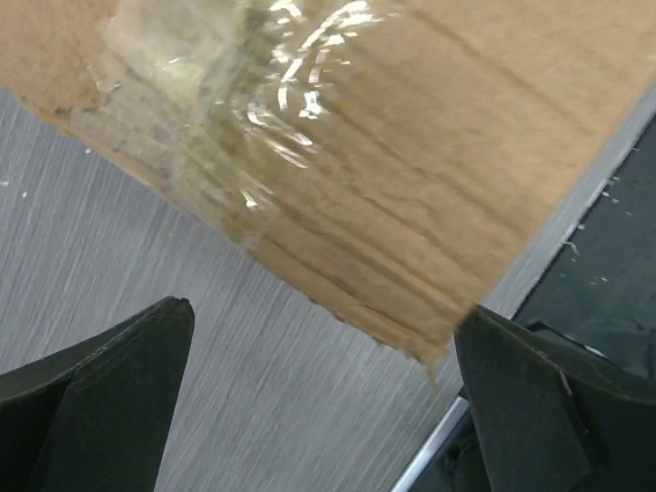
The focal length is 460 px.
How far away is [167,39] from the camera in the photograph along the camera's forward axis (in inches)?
3.74

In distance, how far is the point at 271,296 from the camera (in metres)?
0.297

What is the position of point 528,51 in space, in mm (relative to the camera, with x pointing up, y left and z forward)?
(39, -40, 91)

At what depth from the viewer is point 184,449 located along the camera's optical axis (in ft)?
1.082

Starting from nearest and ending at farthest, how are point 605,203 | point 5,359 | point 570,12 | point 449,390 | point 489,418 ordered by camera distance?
point 570,12
point 489,418
point 605,203
point 449,390
point 5,359

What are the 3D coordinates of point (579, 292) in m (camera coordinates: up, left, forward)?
(-0.028, -0.153, 0.274)

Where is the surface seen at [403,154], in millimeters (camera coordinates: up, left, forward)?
(20, -16, 97)

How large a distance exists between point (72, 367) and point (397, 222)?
7.2 cm

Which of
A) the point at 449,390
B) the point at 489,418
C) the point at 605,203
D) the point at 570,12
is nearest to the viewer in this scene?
the point at 570,12

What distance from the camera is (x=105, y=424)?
0.092 meters

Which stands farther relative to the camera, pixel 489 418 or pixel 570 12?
pixel 489 418

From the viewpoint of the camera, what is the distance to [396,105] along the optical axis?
9.5cm

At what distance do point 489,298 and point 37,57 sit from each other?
0.843 feet

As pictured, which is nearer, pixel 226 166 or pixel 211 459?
pixel 226 166

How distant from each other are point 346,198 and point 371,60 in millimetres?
29

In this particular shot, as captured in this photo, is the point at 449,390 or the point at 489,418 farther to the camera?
the point at 449,390

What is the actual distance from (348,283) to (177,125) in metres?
0.050

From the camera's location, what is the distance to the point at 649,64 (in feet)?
0.297

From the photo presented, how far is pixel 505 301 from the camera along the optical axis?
28.2 centimetres

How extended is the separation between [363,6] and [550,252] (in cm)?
22.7

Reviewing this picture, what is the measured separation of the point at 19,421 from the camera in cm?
6.6

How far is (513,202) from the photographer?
0.320 feet

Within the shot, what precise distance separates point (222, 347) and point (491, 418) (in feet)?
0.737
